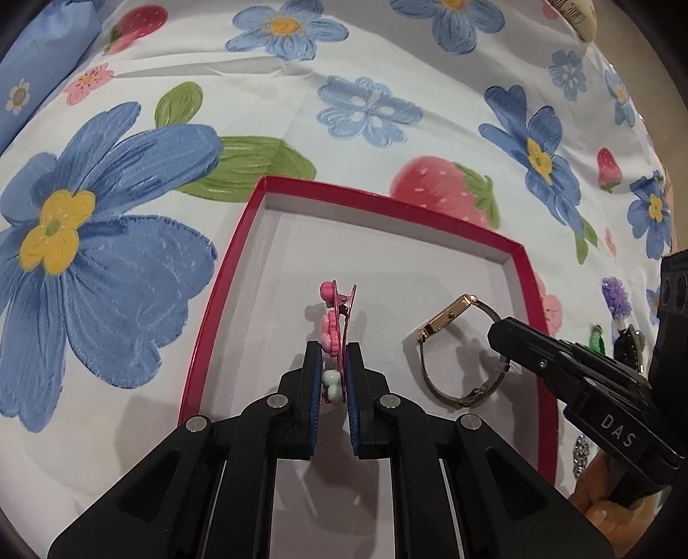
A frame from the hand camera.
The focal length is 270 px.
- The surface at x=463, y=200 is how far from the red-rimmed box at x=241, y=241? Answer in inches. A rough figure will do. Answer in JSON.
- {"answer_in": 8}
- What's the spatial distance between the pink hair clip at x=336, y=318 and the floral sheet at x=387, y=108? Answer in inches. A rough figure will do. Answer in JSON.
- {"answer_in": 9}
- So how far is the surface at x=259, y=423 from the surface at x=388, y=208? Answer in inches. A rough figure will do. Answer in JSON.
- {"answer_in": 6}
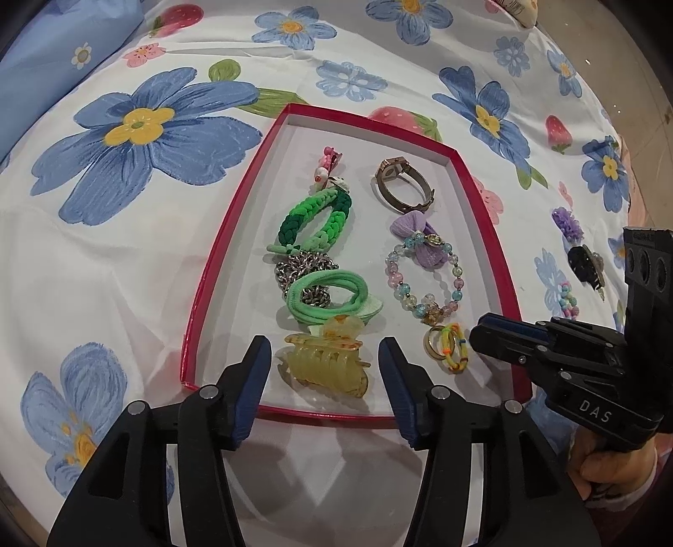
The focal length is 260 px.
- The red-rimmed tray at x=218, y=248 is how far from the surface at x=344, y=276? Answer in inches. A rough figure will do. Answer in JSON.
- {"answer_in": 3}
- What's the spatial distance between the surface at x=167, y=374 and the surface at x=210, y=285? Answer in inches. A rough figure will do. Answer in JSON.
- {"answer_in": 2}
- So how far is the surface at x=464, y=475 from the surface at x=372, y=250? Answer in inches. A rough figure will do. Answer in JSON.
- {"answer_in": 6}
